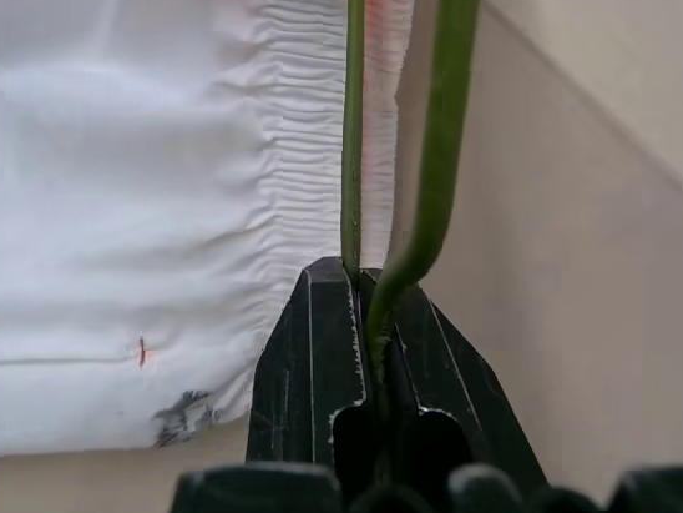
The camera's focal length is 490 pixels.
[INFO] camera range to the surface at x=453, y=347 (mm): 67
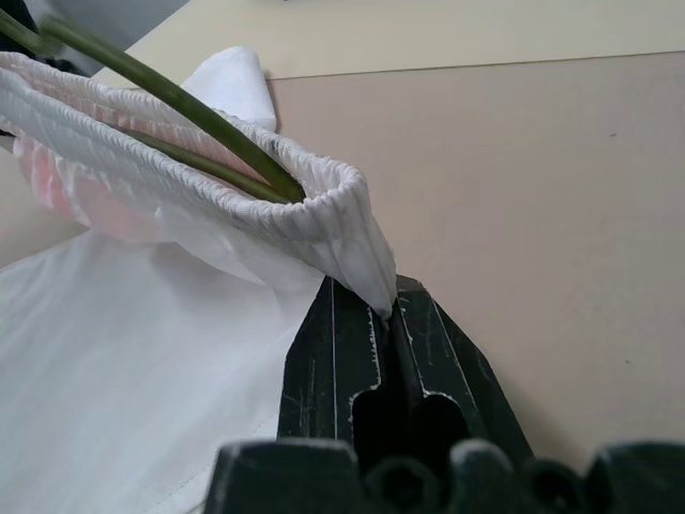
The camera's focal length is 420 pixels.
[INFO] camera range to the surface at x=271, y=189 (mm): 82
